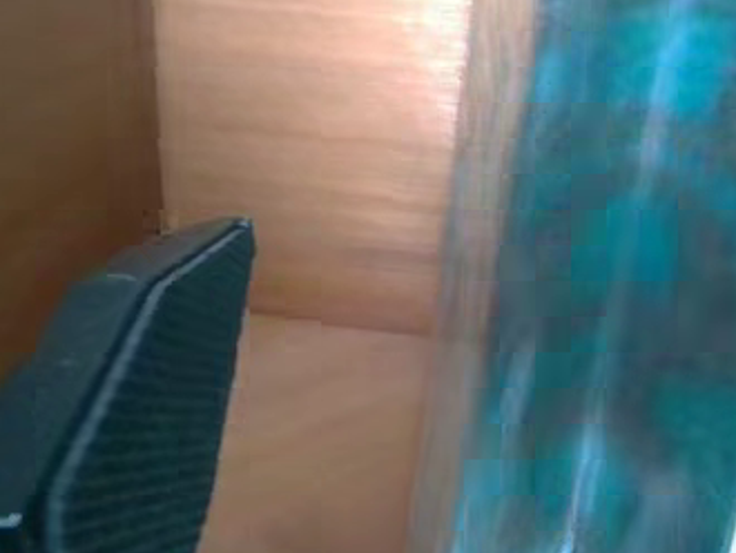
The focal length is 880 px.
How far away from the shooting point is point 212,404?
3.64 inches

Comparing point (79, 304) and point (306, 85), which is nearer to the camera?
point (79, 304)

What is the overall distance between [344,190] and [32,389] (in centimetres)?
18.3

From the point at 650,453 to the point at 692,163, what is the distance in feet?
0.099

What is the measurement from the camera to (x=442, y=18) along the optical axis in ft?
0.730

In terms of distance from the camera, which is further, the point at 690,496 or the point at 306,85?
the point at 306,85

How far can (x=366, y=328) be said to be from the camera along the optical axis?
0.248 metres

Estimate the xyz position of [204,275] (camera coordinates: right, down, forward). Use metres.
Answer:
(-0.016, 0.000, 0.088)

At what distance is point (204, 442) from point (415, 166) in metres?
0.161

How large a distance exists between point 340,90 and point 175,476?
0.558ft

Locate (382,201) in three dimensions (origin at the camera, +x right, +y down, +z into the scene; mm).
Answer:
(4, -21, 247)

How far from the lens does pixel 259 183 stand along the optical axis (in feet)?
0.836

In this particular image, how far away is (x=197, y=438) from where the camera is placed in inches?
3.43

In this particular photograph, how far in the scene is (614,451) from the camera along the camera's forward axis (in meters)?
0.091

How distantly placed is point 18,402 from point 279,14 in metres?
0.182

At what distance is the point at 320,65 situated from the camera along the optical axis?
23.6 cm

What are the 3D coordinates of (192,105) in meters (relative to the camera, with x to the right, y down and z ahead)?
(-0.049, -0.048, 0.250)

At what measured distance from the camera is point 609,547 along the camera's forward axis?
92mm

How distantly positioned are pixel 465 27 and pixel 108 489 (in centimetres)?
17.8

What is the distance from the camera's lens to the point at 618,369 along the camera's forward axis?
9.0cm
